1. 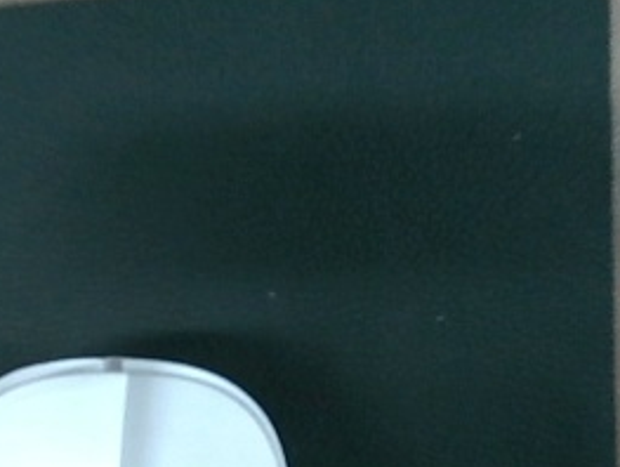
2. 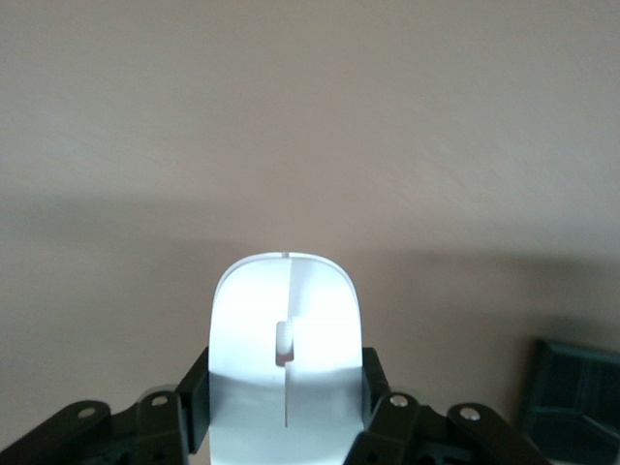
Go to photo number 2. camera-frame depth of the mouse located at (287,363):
0.128 meters
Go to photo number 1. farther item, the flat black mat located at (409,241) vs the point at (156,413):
the flat black mat located at (409,241)
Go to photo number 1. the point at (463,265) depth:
0.180 meters
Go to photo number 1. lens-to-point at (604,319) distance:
0.185 meters
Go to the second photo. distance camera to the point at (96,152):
0.249 meters
